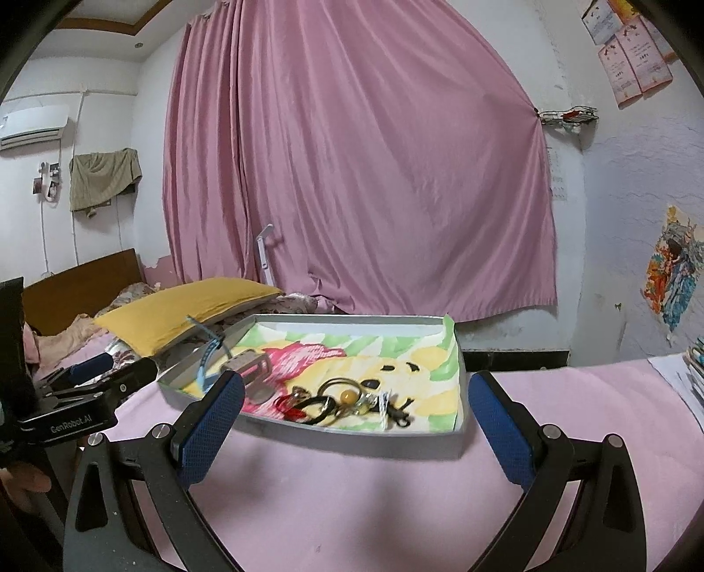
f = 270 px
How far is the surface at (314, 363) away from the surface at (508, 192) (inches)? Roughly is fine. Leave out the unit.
46

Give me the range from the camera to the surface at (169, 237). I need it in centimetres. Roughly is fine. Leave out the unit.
168

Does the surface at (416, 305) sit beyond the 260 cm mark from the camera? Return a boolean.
False

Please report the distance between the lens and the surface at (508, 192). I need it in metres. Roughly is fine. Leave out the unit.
1.03

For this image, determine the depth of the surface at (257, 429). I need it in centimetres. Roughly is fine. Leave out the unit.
22

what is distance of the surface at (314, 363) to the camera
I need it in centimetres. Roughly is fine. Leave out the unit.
36

